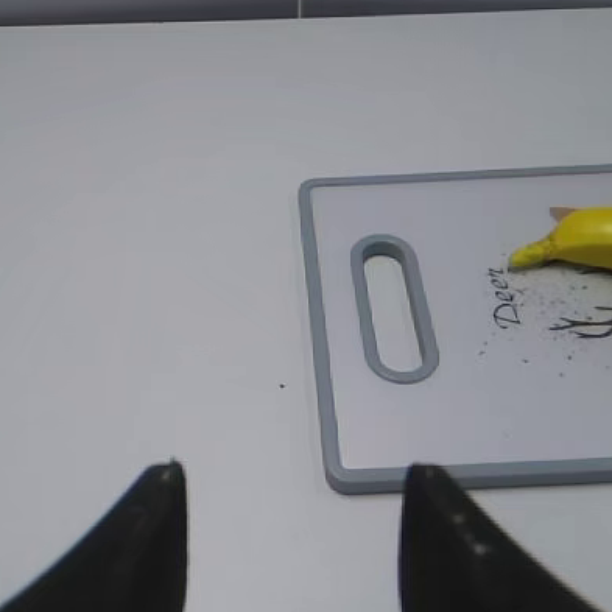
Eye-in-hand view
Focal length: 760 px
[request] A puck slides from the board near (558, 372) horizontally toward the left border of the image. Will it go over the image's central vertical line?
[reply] yes
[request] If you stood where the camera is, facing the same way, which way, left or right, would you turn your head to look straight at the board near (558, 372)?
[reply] right
